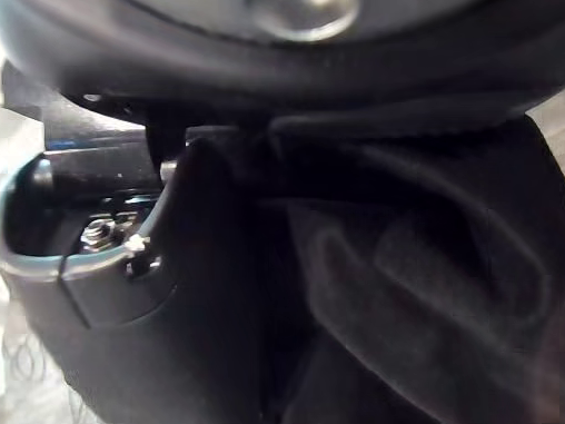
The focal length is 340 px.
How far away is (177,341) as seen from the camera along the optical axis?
0.205 ft

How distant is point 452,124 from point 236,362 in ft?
0.217

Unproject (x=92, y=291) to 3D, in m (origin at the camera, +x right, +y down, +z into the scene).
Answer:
(-0.029, 0.012, 0.052)

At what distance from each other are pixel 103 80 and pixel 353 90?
40 mm

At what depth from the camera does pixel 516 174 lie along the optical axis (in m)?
0.067

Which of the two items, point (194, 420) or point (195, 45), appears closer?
point (195, 45)

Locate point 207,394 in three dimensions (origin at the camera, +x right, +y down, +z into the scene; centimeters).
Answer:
(-1.6, 3.8, 7.2)

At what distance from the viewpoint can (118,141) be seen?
61 millimetres

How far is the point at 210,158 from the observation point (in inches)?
2.64

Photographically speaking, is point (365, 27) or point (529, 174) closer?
point (365, 27)

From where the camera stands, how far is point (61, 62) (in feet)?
0.169

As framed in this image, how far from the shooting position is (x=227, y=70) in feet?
0.159

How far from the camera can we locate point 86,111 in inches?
2.39

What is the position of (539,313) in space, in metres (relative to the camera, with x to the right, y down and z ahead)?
(0.051, 0.020, 0.067)

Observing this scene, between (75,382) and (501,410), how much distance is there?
0.087 m

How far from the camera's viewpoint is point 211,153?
0.067 meters

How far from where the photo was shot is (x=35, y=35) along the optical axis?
4.8 centimetres
